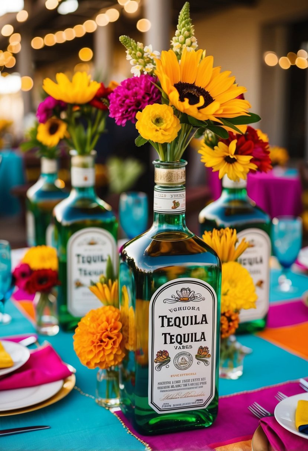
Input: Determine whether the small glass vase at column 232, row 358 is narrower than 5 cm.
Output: Yes
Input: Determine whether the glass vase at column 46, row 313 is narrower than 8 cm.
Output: Yes
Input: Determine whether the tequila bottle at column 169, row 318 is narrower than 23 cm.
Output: Yes
